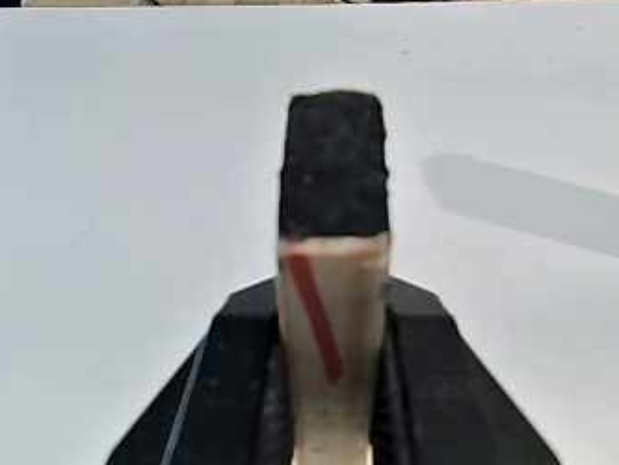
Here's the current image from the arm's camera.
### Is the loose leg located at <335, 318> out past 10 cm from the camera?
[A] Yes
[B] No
B

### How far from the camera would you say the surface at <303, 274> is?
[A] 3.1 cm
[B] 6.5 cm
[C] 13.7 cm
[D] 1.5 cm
B

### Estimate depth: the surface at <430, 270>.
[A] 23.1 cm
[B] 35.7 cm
A

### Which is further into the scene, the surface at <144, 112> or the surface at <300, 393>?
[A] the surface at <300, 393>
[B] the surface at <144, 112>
B

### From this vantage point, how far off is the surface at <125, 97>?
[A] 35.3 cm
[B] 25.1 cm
A

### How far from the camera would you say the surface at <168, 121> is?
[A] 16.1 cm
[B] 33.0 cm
B

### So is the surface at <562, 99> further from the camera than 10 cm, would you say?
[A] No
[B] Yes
B

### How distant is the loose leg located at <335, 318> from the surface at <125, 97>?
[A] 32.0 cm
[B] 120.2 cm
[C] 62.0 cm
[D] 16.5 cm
A

